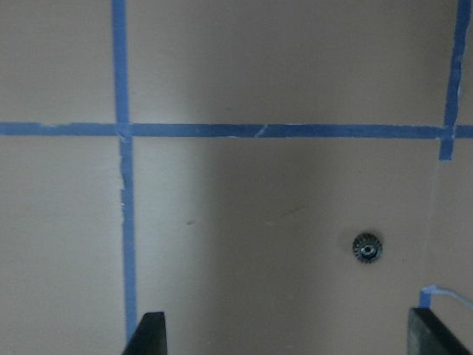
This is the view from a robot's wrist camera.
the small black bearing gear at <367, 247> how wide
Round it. 2 cm
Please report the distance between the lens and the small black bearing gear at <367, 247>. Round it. 28 cm
